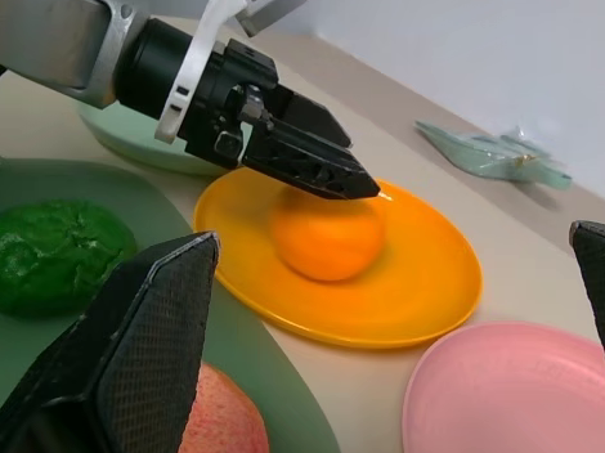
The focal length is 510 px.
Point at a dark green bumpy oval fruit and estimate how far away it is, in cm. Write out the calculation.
Pixel: (39, 259)
Endpoints: (39, 204), (54, 314)
Size in the image = √((54 - 39)² + (314 - 204)²) = 111 px
True size ≈ 4.9 cm
Distance from the camera = focal length × true size / size in the image = 510 × 4.9 / 111 = 22.5 cm
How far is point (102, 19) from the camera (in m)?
0.234
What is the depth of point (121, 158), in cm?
38.5
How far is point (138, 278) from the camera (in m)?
0.072
